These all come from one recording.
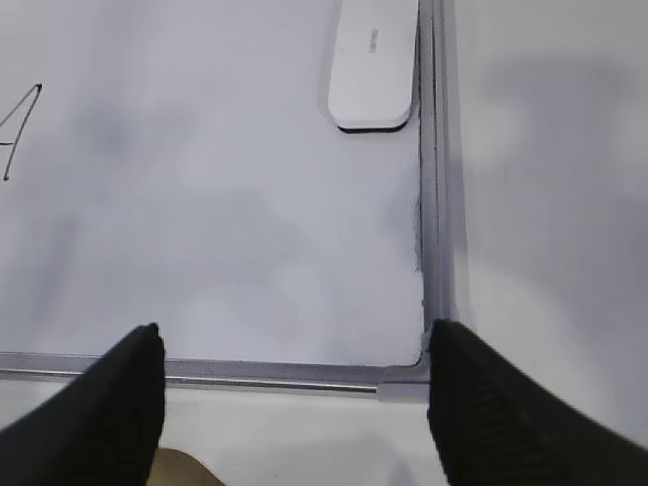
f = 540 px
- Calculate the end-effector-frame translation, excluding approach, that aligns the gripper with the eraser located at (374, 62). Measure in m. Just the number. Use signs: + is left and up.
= [-0.067, +0.029]
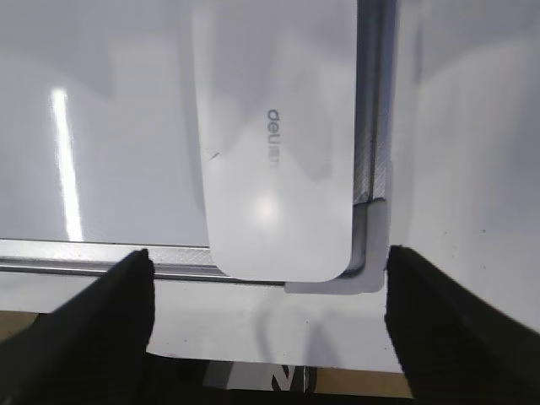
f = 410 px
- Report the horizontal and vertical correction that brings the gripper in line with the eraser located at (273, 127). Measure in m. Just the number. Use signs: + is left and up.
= [-0.003, +0.027]
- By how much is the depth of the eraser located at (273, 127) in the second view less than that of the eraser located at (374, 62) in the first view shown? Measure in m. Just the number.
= 0.240
